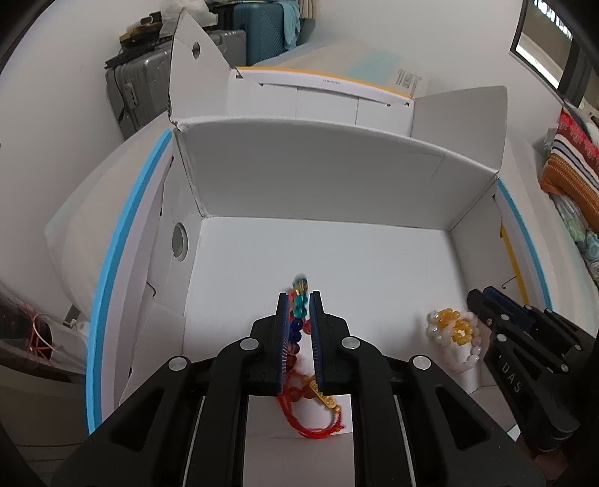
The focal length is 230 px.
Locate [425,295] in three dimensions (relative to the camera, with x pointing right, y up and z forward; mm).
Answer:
(144, -55, 228)

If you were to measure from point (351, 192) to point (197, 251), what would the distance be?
0.17 m

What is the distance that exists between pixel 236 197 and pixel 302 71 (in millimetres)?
283

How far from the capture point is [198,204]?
223mm

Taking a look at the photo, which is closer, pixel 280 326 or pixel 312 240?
pixel 280 326

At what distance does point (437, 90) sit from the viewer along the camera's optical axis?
0.68 m

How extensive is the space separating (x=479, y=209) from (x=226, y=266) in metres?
0.30

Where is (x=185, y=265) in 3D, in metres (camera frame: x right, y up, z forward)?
(-0.106, -0.018, 0.197)

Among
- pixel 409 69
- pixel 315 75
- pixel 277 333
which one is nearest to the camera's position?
pixel 277 333

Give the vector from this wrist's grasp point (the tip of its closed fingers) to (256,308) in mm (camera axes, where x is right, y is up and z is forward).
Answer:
(-38, -22, 74)

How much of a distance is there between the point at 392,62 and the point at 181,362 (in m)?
1.22

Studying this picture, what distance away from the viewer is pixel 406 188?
0.21m

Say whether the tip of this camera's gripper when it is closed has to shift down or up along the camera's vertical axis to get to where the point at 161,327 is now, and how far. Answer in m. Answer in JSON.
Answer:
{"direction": "down", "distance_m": 0.025}

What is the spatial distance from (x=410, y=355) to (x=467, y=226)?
0.593ft

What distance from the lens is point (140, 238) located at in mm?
115

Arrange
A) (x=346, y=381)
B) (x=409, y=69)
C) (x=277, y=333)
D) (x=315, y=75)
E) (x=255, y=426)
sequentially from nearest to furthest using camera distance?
(x=346, y=381), (x=277, y=333), (x=255, y=426), (x=315, y=75), (x=409, y=69)

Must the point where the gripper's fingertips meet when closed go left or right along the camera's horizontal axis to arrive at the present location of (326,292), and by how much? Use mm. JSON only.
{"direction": "right", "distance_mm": 28}

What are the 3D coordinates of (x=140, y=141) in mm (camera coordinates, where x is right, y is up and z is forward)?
(-286, 189, 313)

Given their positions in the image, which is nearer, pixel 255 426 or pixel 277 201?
pixel 255 426

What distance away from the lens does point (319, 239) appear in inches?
9.76

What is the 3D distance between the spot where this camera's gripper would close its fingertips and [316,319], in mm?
39

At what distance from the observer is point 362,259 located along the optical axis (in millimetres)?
242

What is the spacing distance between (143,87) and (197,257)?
1.735 feet

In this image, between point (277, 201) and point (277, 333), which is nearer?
point (277, 333)

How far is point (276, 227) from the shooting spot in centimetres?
24.9

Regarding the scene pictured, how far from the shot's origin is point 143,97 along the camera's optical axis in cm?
40.9

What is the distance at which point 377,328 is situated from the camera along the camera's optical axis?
0.20m
